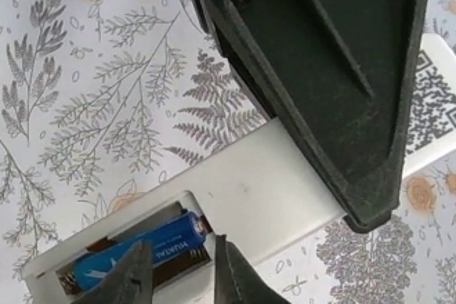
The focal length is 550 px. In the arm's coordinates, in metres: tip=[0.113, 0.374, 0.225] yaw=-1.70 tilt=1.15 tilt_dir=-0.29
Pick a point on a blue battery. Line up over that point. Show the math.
Blue battery: pixel (180, 235)
Spot straight below the gripper: (169, 257)
Error right in the picture ≈ 0.002 m
Error up in the picture ≈ 0.006 m
Picture right, in the arm's axes = (cos(yaw), sin(yaw)) = (cos(-1.70), sin(-1.70)) = (-0.129, -0.992)
Picture up, in the arm's axes = (-sin(yaw), cos(yaw)) = (0.992, -0.129)
Move = error right × picture right + error up × picture up = 0.002 × (-0.129, -0.992) + 0.006 × (0.992, -0.129) = (0.006, -0.003) m
Goal = tip + move = (0.113, 0.374) + (0.006, -0.003) = (0.119, 0.371) m
Distance to move = √(0.006² + (-0.003)²) = 0.007 m
Already lined up (within 0.02 m)? 0.007 < 0.02, so yes
